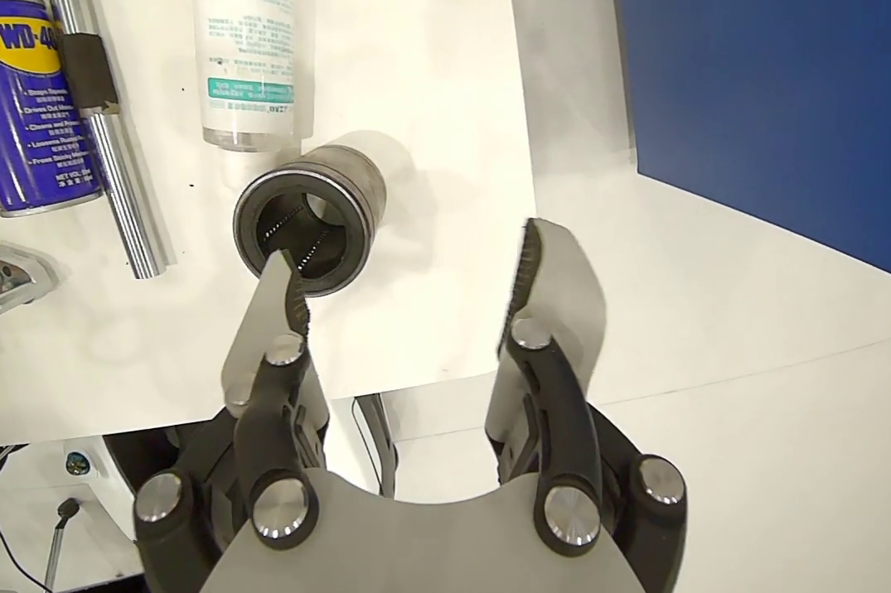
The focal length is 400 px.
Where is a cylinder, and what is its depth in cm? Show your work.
Pixel: (341, 199)
Edge pixels: (246, 188), (373, 238)
Size in the image = sqrt((373 - 246)**2 + (238 - 188)**2) = 136 px
True size ~ 4.9 cm
Distance from the camera = focal length * true size / size in the image = 400 * 4.9 / 136 = 14.4 cm
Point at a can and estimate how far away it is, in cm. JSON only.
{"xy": [50, 178], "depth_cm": 17.7}
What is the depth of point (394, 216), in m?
0.219
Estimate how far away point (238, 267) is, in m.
0.230
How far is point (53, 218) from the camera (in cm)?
22.0
